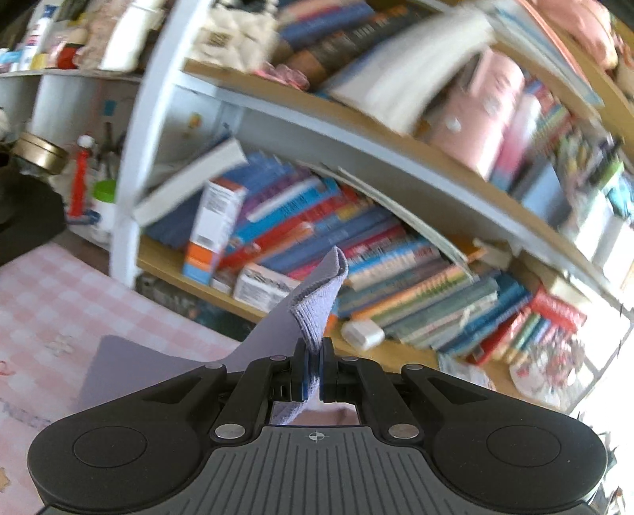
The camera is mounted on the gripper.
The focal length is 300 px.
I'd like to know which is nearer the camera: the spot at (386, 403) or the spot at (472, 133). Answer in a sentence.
Out of the spot at (386, 403) and the spot at (472, 133), closest to the camera is the spot at (386, 403).

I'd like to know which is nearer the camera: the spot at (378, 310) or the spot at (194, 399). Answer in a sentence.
Out of the spot at (378, 310) and the spot at (194, 399), closest to the camera is the spot at (194, 399).

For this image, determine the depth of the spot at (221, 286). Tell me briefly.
The depth at the spot at (221, 286) is 40.2cm.

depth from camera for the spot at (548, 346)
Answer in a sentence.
Relative to the camera, the spot at (548, 346) sits at a depth of 43.0cm.

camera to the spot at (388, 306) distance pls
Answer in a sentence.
From the viewpoint of this photo, the spot at (388, 306) is 45.3cm away.

